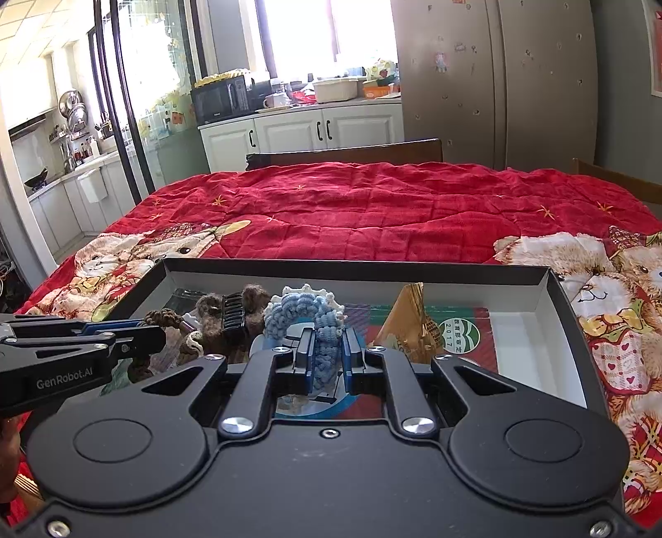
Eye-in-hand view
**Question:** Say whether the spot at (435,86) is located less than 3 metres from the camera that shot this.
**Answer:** yes

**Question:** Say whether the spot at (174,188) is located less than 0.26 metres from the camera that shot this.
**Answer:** no

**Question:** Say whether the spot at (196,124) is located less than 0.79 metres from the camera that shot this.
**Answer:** no

